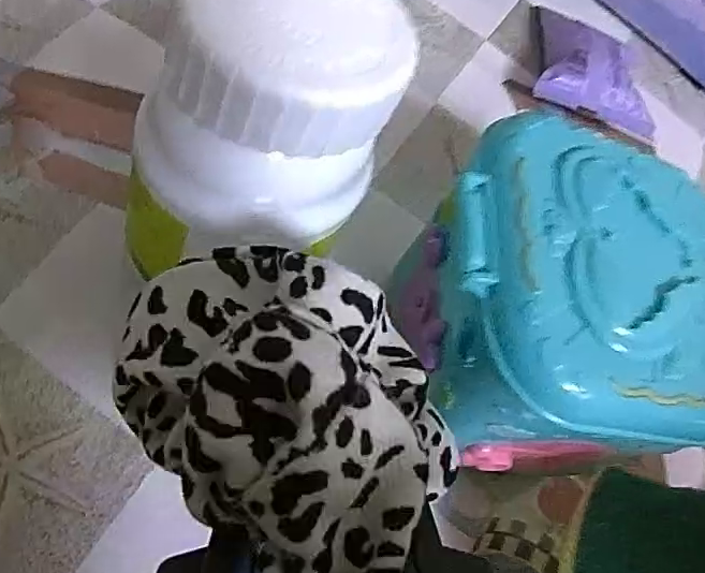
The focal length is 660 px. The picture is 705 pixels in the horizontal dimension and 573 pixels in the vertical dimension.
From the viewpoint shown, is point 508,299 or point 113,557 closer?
point 508,299

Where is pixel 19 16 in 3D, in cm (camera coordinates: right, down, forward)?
(-13.1, -11.1, 22.5)

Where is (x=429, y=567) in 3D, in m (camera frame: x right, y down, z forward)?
(0.012, 0.041, 0.090)

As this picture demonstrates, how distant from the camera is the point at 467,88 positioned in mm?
285

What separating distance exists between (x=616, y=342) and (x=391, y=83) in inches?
2.77

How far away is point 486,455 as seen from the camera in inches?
6.55

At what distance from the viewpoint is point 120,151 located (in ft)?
0.70

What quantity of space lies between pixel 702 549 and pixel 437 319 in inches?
3.65

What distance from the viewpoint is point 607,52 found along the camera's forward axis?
0.28 metres

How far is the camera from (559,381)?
127 millimetres

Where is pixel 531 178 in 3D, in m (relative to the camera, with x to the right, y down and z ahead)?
(0.041, -0.025, 0.145)

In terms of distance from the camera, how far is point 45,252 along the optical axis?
0.616 feet

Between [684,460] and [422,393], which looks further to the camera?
[684,460]

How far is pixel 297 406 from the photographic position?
90mm

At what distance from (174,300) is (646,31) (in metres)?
0.38

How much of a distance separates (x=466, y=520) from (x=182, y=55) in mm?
157

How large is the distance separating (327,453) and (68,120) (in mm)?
175

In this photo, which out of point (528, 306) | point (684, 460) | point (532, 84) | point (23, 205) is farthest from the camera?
point (532, 84)

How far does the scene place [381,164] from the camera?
24.7 centimetres

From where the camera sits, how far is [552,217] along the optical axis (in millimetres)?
141

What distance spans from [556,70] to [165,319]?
0.24 meters

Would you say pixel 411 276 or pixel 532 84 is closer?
pixel 411 276

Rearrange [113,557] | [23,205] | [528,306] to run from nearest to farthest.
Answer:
[528,306]
[113,557]
[23,205]
